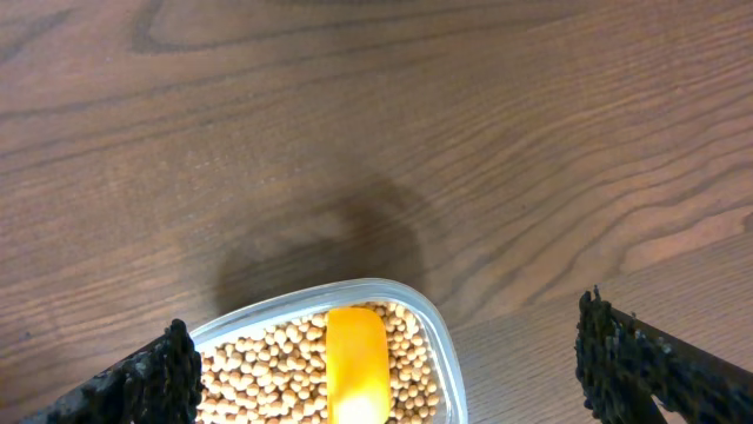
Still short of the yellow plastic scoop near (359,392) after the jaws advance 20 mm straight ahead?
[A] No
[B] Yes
[B] Yes
